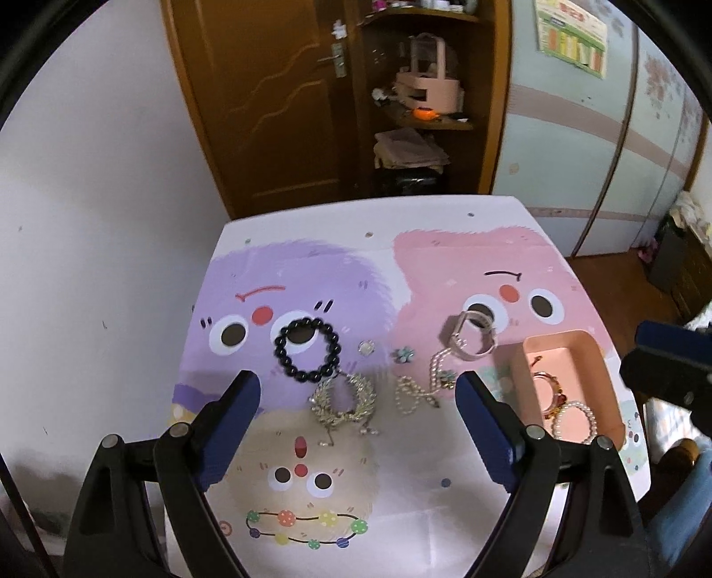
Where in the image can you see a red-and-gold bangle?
[550,387]

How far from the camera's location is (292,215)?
53.0 centimetres

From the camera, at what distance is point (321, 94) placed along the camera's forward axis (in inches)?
42.50

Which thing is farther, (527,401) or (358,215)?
(358,215)

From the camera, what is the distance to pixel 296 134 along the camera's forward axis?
4.072 feet

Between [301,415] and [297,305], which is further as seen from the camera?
[297,305]

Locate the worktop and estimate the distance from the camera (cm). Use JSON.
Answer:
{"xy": [401, 489], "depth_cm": 23.2}

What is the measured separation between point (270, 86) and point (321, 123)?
0.348 m

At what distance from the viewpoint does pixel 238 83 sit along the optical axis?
943mm

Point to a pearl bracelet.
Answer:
(574, 423)

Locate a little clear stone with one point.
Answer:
(366, 347)

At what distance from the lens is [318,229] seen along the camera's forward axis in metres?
0.491

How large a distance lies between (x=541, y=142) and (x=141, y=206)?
1.517m

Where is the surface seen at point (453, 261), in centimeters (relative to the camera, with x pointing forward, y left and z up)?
(41.9, -16.0, 6.6)

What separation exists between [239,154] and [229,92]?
378 mm

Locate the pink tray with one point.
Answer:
(592,356)

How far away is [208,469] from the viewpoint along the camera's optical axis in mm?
62

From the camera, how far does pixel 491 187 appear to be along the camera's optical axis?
2.969 ft

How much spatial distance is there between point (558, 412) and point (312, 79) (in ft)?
4.958

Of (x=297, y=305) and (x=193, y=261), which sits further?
(x=193, y=261)

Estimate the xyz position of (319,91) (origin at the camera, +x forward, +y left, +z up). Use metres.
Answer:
(1.063, 0.172, 1.048)

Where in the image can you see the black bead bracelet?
[305,351]

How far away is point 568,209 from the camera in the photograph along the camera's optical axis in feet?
3.247
